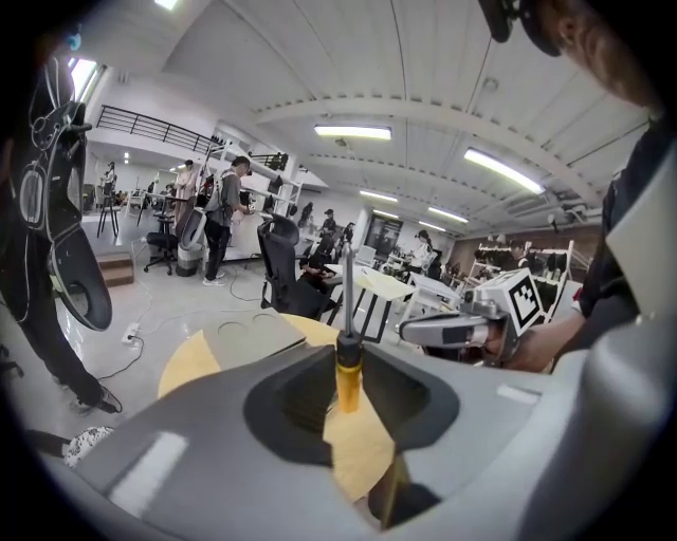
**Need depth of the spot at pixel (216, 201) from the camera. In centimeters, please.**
154.2 cm or so.

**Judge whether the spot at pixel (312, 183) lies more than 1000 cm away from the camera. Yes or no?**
no

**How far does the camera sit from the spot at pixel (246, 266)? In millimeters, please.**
It's about 2769 mm away.

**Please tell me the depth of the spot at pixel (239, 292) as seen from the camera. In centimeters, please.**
Close to 194.5 cm.

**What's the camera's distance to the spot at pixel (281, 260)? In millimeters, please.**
That's 980 mm.

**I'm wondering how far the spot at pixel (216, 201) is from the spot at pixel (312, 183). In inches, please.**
They're about 157.4 in apart.

